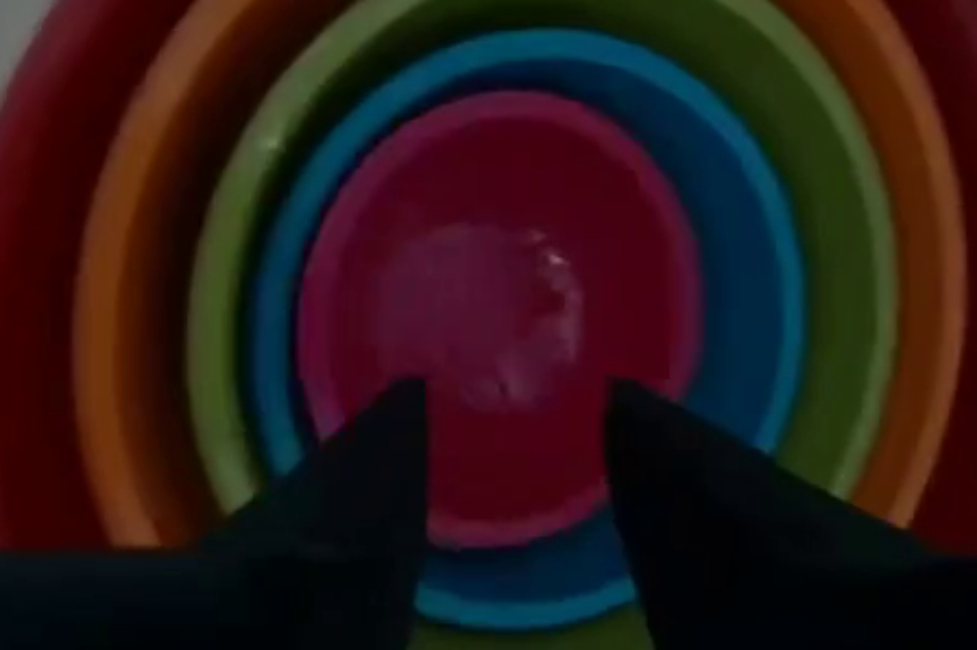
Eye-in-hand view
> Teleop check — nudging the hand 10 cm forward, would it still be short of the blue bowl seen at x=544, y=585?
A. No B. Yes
A
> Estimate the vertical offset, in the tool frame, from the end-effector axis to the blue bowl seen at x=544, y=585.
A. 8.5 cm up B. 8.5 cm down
B
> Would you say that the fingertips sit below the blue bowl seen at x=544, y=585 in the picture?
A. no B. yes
A
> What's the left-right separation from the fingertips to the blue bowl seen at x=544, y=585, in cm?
1.1 cm right.
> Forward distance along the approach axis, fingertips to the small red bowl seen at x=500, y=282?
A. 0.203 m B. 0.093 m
B
